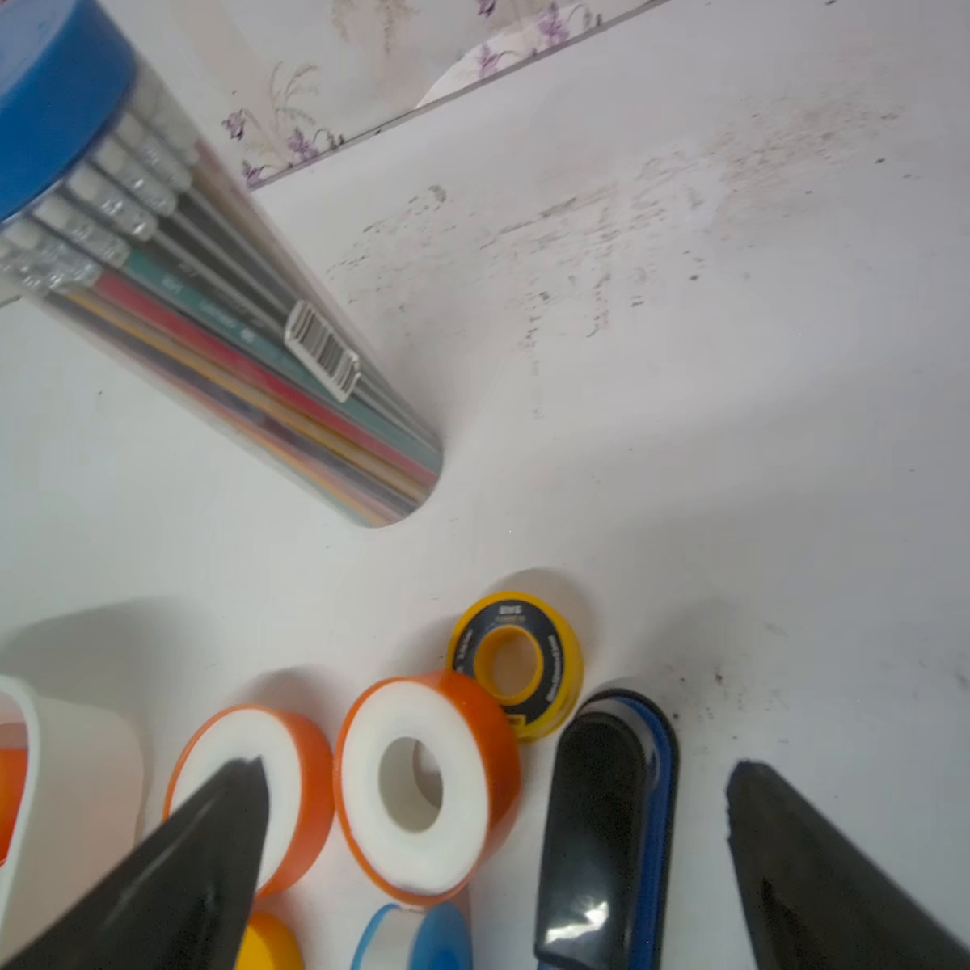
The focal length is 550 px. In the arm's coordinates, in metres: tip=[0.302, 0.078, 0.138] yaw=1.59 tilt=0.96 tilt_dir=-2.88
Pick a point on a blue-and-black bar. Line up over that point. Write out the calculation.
Blue-and-black bar: at (609, 822)
Where the gripper would land: (571, 784)
Offset right in the image ≈ 0.011 m
Offset up in the image ≈ -0.009 m
Image right, in the arm's axes = (cos(yaw), sin(yaw)) = (cos(1.59), sin(1.59)) = (-0.019, 1.000)
Image up, in the arm's axes = (-sin(yaw), cos(yaw)) = (-1.000, -0.019)
Move = offset right × image right + offset up × image up = 0.011 × (-0.019, 1.000) + (-0.009) × (-1.000, -0.019) = (0.009, 0.011) m
New position = tip + move = (0.302, 0.078) + (0.009, 0.011) = (0.311, 0.089) m
Distance to move = √(0.009² + 0.011²) = 0.014 m
Already lined up (within 0.02 m)? 0.014 < 0.02, so yes
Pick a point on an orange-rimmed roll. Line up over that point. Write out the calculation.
Orange-rimmed roll: at (415, 790)
Where the gripper would land: (571, 784)
Offset right in the image ≈ -0.073 m
Offset up in the image ≈ -0.005 m
Image right, in the arm's axes = (cos(yaw), sin(yaw)) = (cos(1.59), sin(1.59)) = (-0.019, 1.000)
Image up, in the arm's axes = (-sin(yaw), cos(yaw)) = (-1.000, -0.019)
Move = offset right × image right + offset up × image up = -0.073 × (-0.019, 1.000) + (-0.005) × (-1.000, -0.019) = (0.006, -0.073) m
New position = tip + move = (0.302, 0.078) + (0.006, -0.073) = (0.308, 0.005) m
Distance to move = √(0.006² + (-0.073)²) = 0.073 m
Already lined up (within 0.02 m)? 0.073 ≥ 0.02, so no
